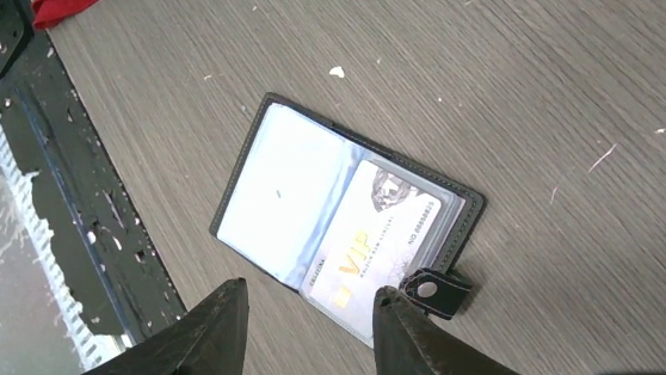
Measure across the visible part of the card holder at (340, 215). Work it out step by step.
Physical span ≈ 9.8 cm
Opposite edges: (303, 295), (378, 145)
Span in the image = √((378 − 303)² + (295 − 145)²) = 168 px
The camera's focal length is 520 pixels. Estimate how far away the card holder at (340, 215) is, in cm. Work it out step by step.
Distance from the camera = focal length × physical span / span in the image = 520 × 9.8 / 168 = 30.3 cm
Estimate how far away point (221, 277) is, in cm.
35.7
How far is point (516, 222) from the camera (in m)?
0.256
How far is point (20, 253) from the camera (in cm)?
48.2
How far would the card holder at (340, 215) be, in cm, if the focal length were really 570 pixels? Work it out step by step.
Distance from the camera = focal length × physical span / span in the image = 570 × 9.8 / 168 = 33.2 cm
